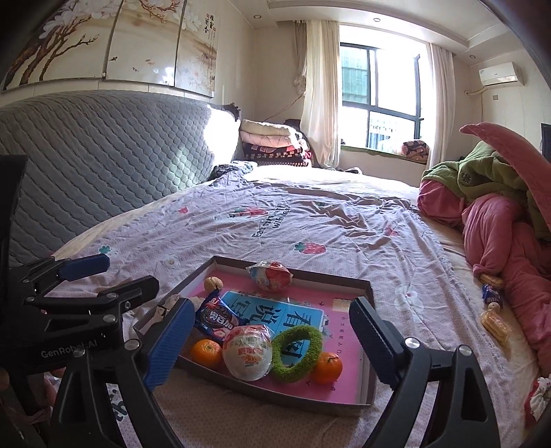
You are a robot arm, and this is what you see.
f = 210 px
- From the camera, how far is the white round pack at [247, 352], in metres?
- ~0.189 m.
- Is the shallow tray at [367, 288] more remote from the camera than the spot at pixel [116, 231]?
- No.
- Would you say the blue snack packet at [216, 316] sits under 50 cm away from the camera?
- Yes.
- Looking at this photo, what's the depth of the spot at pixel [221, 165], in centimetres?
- ~137.2 cm.
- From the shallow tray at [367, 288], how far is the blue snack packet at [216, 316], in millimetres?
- ~240 mm.
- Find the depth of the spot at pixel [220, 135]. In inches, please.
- ~56.0 in.
